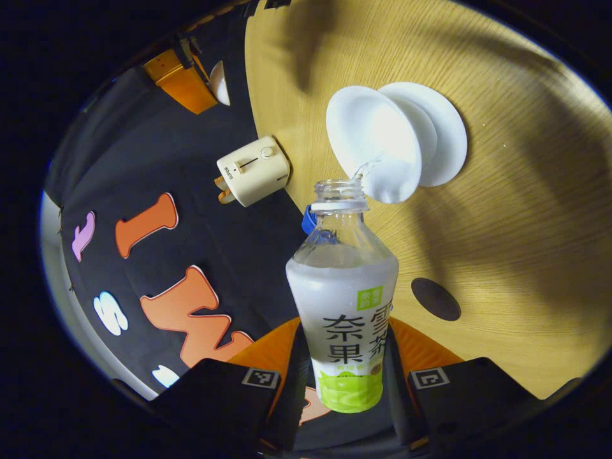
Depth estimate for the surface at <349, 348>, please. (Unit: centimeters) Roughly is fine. roughly 9 cm
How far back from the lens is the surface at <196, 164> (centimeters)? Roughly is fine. roughly 56 cm
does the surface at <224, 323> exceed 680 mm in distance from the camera nope
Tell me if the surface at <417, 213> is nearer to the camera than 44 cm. yep
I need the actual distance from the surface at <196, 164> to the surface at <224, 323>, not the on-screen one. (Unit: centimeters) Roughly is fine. roughly 56 cm
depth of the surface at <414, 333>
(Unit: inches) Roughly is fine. roughly 4 in
